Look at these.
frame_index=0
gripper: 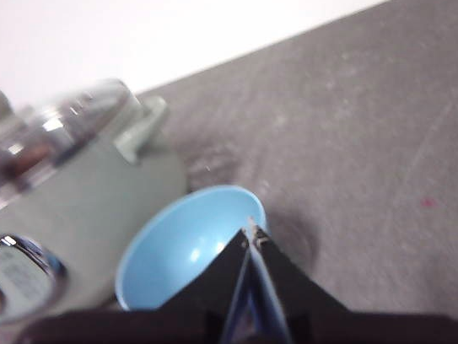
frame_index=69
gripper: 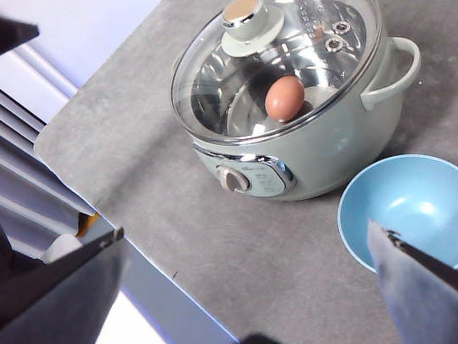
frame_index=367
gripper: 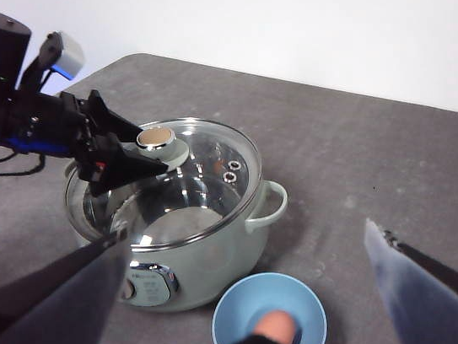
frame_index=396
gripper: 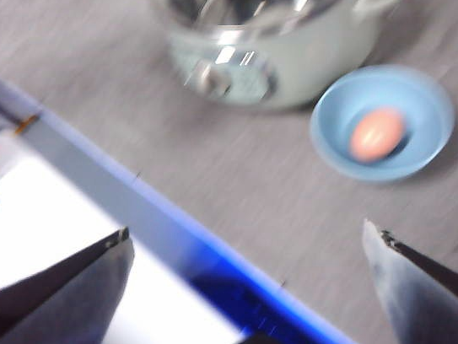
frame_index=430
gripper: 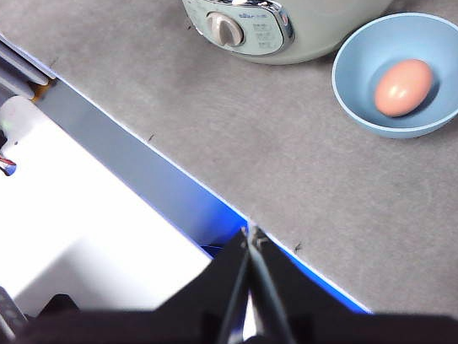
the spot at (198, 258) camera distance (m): 0.39
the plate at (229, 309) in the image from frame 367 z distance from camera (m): 0.43
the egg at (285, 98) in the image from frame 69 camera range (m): 0.42
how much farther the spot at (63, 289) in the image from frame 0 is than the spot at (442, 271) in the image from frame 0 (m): 0.08
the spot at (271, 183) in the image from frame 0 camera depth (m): 0.39
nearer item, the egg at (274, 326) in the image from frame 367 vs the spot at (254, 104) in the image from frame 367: egg at (274, 326) in the image from frame 367
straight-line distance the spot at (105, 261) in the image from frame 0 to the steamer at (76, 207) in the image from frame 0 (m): 0.05
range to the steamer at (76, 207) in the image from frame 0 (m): 0.30
